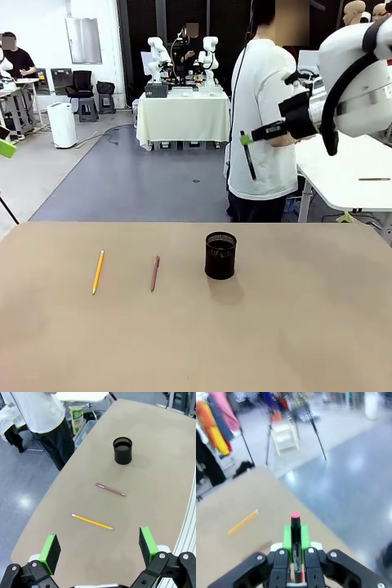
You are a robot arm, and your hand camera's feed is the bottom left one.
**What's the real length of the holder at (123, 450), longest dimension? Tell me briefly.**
I'd guess 12.7 centimetres.

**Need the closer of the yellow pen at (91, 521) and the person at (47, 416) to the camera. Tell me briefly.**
Looks like the yellow pen.

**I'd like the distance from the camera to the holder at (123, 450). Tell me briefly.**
58.5 centimetres.

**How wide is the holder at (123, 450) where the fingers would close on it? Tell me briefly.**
Close to 7.6 centimetres.

